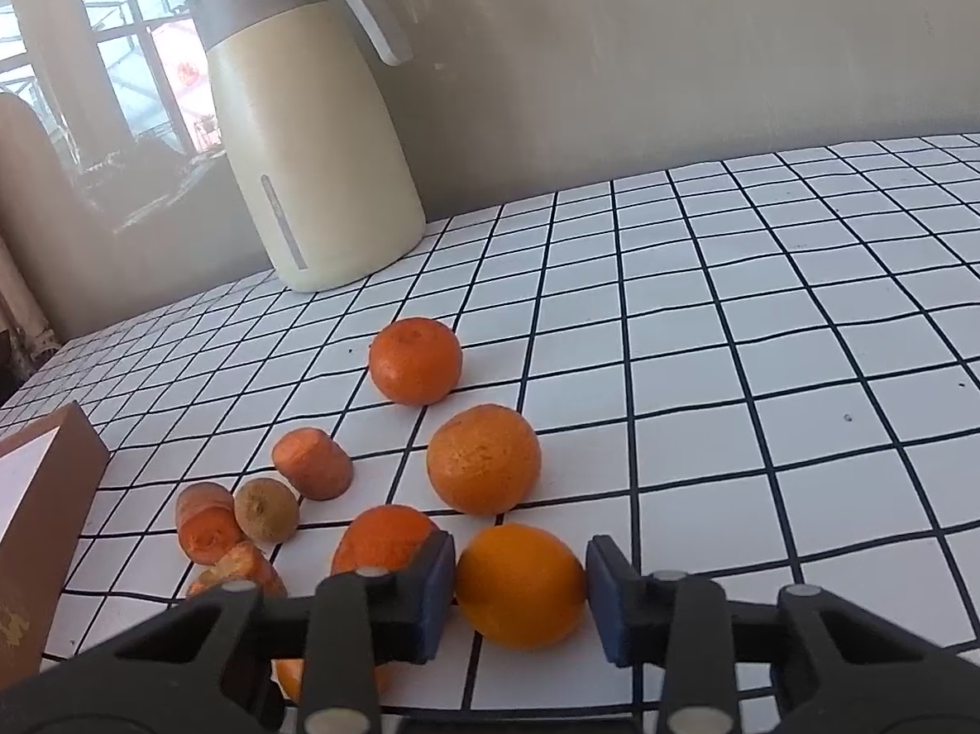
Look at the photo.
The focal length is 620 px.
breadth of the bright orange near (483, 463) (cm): 3.8
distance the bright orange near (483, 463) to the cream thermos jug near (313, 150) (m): 0.316
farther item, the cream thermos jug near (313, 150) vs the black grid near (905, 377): cream thermos jug
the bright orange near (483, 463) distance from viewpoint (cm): 19.7
